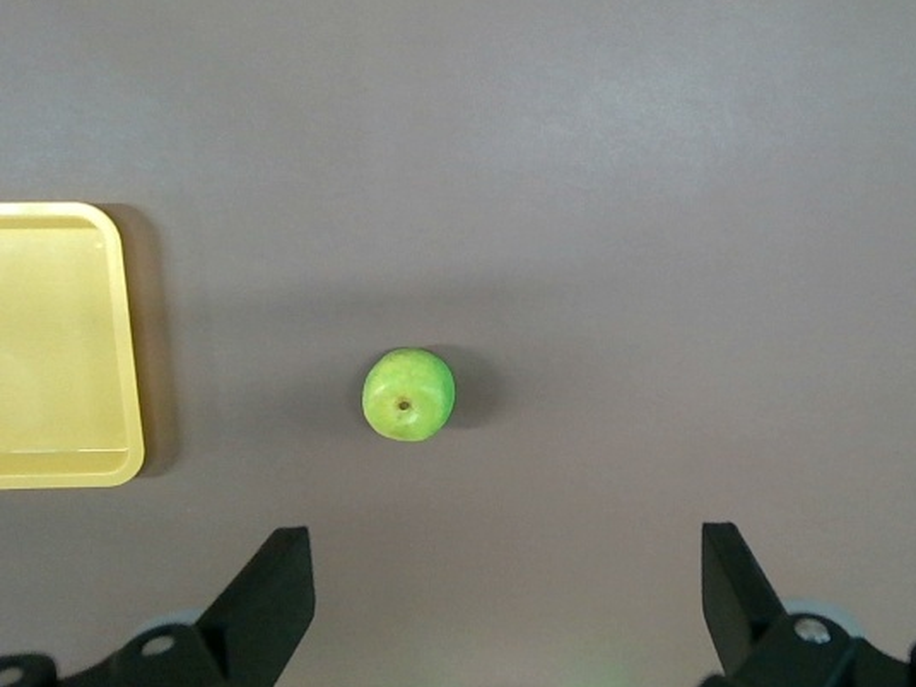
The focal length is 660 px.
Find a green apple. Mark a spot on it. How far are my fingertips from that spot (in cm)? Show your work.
Where the fingertips would meet: at (507, 537), depth ≈ 16.4 cm
Green apple: at (407, 397), depth ≈ 56.6 cm
Forward = object depth − fingertip depth = 56.6 − 16.4 = 40.2 cm
Right of the fingertips ≈ -11.2 cm
Down from the fingertips ≈ 2.6 cm
Distance = √(forward² + right² + down²) = √(40.2² + (-11.2)² + 2.6²) = 41.8 cm
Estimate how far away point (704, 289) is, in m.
0.622
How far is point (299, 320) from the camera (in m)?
0.621
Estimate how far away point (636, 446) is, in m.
0.647
